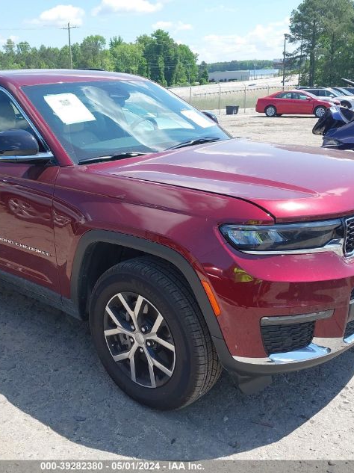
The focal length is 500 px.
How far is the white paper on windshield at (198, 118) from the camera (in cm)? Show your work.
Endpoints: (183, 109), (210, 127)
Physical size ≈ 25.5 cm
Apparent size = √((210 - 183)² + (127 - 109)²) = 32 px
Distance = focal length · physical size / apparent size = 500 · 25.5 / 32 = 398.4 cm
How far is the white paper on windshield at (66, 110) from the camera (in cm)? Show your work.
Endpoints: (43, 96), (95, 119)
Physical size ≈ 37.9 cm
Apparent size = √((95 - 43)² + (119 - 96)²) = 57 px
Distance = focal length · physical size / apparent size = 500 · 37.9 / 57 = 332.5 cm
